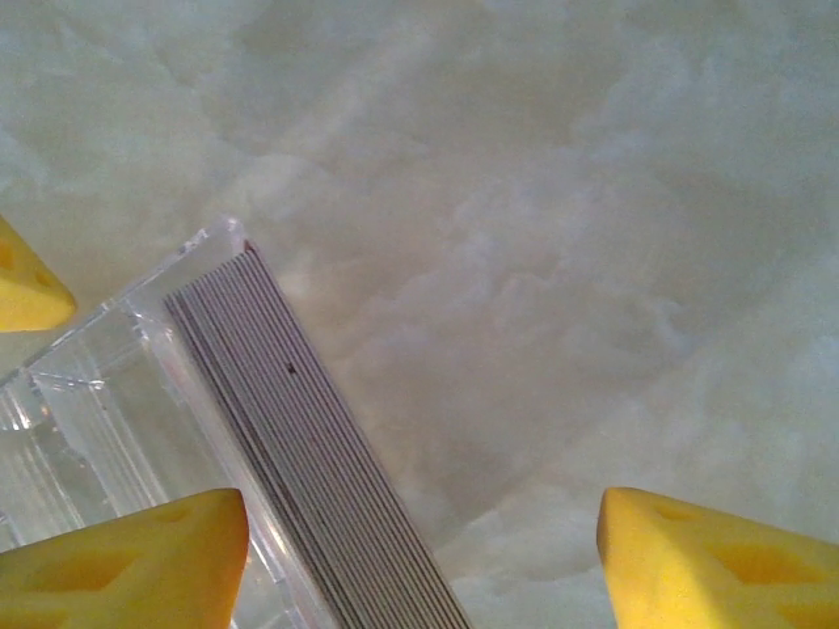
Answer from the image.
The tray seen at x=79, y=419 lies ahead of the gripper tips, along the gripper axis, by 74 millimeters.
In this image, the tray seen at x=79, y=419 sits on the gripper's left.
